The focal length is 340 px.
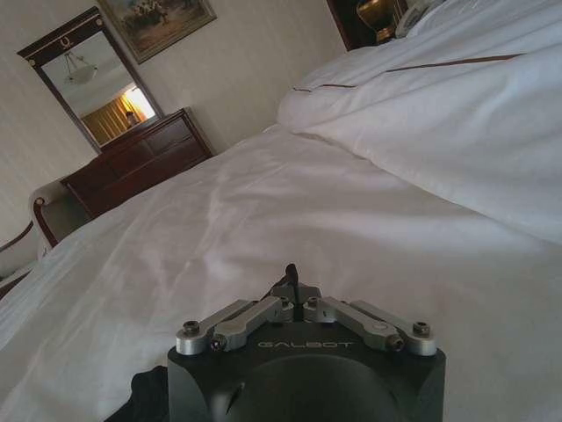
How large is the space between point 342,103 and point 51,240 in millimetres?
2770

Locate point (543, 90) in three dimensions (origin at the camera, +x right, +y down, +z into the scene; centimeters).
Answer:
(19.4, -9.0, 24.9)

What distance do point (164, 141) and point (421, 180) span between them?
2.754 meters

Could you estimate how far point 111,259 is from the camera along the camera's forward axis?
0.738m

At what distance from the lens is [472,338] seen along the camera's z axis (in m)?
0.193

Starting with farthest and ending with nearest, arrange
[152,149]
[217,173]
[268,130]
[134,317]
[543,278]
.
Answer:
[152,149], [268,130], [217,173], [134,317], [543,278]

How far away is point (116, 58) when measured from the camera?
9.734 feet

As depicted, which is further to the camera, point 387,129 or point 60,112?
point 60,112

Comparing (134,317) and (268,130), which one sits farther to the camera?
(268,130)

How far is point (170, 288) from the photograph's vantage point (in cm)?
45.8

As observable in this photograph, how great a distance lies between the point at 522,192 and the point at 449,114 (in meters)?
0.136

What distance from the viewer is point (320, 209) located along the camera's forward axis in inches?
16.95

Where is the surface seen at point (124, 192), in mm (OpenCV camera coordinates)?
(-1297, -173, 2902)

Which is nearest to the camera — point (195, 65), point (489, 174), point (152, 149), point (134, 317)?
point (489, 174)

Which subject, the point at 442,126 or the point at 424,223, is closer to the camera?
the point at 424,223

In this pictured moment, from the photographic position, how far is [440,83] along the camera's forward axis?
0.356m

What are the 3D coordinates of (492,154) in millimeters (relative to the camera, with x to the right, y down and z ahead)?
(173, -48, 275)

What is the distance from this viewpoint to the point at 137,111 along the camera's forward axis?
3119 mm

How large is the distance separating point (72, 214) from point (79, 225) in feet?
0.364

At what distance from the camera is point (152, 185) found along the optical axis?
290.9cm

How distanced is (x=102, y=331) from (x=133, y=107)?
121.07 inches

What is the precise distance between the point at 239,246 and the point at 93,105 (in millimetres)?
3209

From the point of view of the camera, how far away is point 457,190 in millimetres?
296
